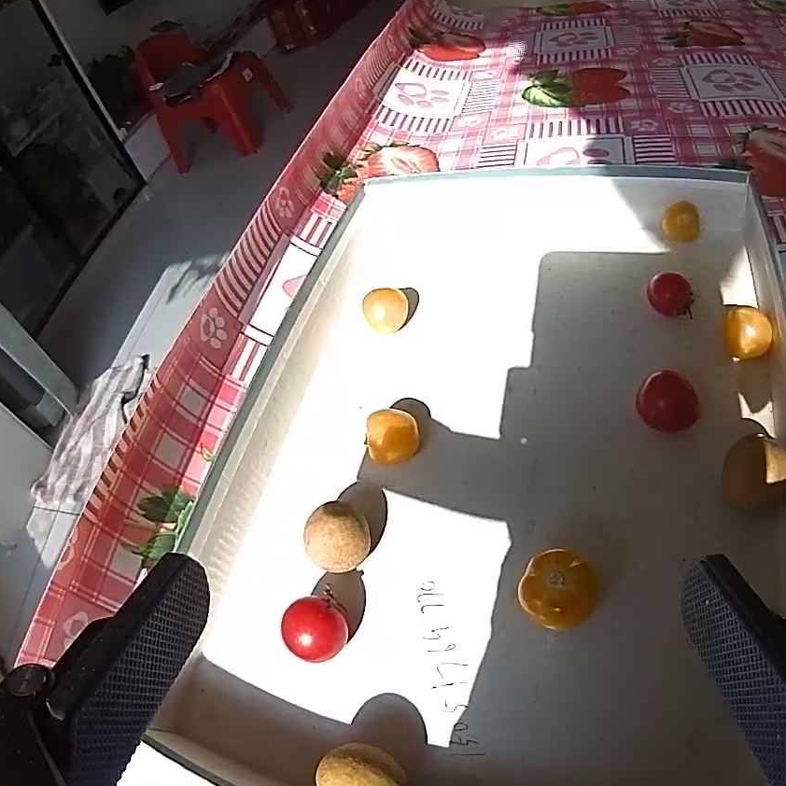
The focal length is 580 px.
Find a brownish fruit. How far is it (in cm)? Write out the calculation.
Pixel: (337, 536)
Endpoints: (312, 513), (361, 562)
Span in the image = √((361 − 312)² + (562 − 513)²) = 69 px
Real span ≈ 2.4 cm
Depth = focal length × real span ÷ span in the image = 580 × 2.4 ÷ 69 = 20.2 cm
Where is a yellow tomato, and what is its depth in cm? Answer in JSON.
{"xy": [555, 591], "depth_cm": 15.8}
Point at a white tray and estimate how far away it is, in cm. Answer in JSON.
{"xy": [586, 755], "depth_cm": 14.5}
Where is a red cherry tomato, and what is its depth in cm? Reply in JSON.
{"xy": [664, 400], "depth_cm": 19.4}
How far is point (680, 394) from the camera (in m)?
0.193
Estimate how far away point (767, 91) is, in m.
0.343
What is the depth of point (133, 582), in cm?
19.9
